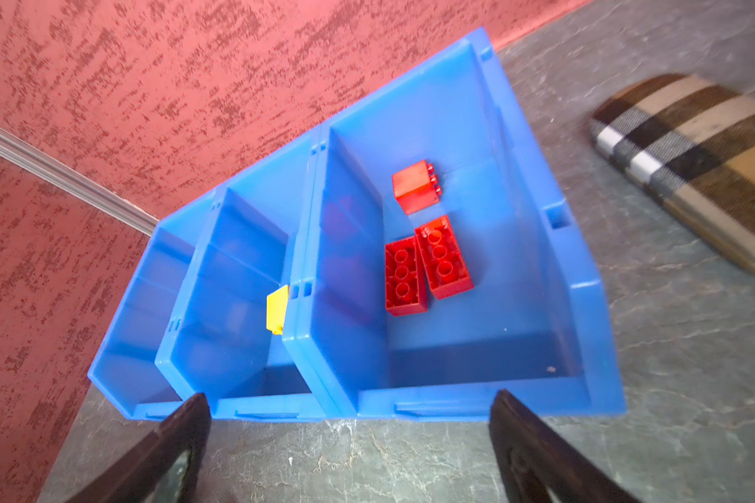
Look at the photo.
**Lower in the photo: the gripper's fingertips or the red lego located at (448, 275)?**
The gripper's fingertips.

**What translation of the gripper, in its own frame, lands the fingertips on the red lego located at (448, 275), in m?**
right by 0.086, down by 0.036, forward by 0.136

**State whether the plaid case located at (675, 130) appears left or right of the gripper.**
right

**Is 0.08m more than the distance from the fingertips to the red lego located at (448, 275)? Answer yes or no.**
No.

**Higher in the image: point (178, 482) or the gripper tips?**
The gripper tips.

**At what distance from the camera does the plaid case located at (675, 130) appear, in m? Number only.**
0.183

